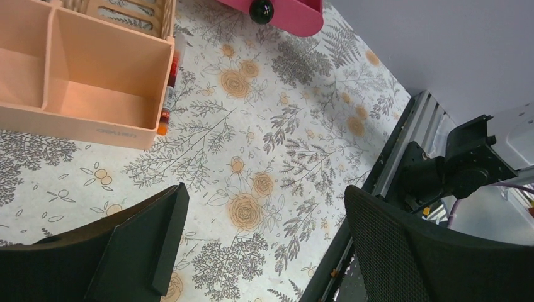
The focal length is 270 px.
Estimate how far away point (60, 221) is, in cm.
21.6
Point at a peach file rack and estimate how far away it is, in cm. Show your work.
Position in the image: (85, 66)
Endpoints: (93, 16), (93, 141)
Span in the image = 141 - 16 = 125 px
Physical span ~ 10.6 cm
Depth = focal length * physical span / span in the image = 270 * 10.6 / 125 = 22.9 cm
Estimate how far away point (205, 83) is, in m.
0.341
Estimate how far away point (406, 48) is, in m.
0.629
